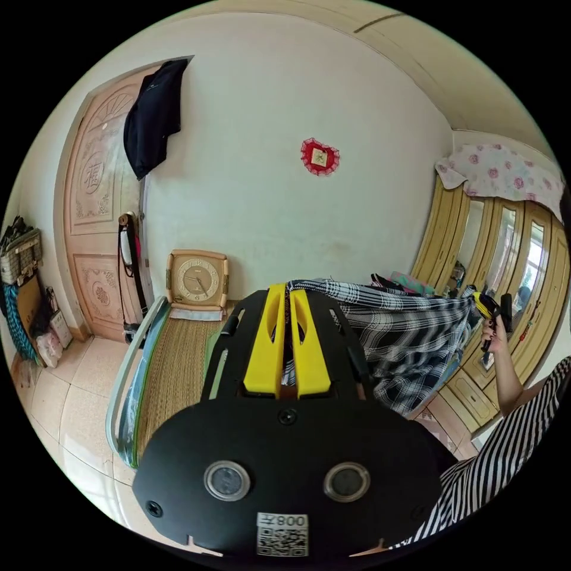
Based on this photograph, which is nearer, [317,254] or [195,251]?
[195,251]

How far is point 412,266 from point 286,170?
5.330ft

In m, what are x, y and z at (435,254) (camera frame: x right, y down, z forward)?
(1.500, -0.369, 1.278)

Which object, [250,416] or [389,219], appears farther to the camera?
[389,219]

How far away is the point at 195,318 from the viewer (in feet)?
2.839

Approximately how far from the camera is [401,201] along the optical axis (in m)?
1.136

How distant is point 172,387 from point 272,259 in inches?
34.83

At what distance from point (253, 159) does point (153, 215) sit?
2.139 ft

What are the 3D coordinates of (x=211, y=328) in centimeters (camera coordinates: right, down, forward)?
(-41.8, 20.5, 85.5)

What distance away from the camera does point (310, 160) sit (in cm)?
83.0

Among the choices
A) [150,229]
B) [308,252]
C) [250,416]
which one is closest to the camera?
[250,416]

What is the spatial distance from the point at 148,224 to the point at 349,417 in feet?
3.770

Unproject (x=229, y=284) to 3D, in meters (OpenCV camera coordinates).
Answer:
(-0.377, -0.040, 1.051)

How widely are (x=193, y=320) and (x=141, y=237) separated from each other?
59.8cm

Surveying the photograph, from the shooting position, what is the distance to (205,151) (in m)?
0.652

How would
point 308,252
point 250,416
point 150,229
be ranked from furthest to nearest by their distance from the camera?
1. point 308,252
2. point 150,229
3. point 250,416

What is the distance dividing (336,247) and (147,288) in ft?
4.379

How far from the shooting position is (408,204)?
1.171m

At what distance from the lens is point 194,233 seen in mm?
846

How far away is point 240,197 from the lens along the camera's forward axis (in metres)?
0.835

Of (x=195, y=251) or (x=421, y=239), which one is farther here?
(x=421, y=239)

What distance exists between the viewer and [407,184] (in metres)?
1.069

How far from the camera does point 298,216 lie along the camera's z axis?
985 mm
